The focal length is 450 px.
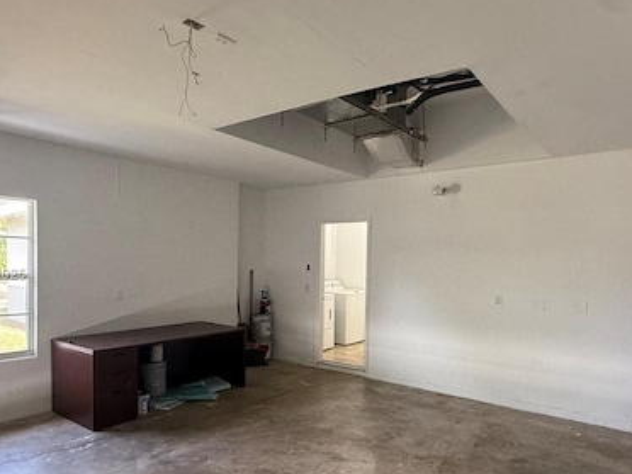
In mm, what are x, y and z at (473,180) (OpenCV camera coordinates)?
(1745, -597, 4857)

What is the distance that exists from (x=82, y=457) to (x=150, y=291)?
2.19 metres

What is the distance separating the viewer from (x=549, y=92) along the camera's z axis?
277 centimetres

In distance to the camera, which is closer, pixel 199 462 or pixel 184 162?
pixel 199 462

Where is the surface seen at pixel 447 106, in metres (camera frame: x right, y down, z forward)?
(1.49, -1.43, 5.03)

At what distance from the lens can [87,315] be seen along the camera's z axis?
4.76 meters

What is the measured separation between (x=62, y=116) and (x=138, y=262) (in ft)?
6.20

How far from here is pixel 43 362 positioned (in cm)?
442

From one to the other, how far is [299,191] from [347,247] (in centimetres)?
219

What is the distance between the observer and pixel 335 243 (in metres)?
8.48

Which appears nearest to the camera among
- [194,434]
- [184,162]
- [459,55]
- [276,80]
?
[459,55]

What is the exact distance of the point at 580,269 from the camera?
409cm

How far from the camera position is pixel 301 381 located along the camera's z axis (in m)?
5.50

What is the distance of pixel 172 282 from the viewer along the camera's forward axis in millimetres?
5555

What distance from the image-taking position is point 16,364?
4256 mm

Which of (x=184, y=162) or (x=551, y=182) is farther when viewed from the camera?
(x=184, y=162)

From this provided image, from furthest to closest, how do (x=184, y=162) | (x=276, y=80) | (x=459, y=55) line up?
(x=184, y=162)
(x=276, y=80)
(x=459, y=55)

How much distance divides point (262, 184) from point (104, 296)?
2.58 metres

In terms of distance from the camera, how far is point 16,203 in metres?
4.45

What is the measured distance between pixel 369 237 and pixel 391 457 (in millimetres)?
2947

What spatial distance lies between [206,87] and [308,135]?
6.50ft

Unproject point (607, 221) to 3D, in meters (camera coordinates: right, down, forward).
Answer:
(2.71, -0.13, 3.97)

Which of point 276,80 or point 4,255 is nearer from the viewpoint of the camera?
point 276,80
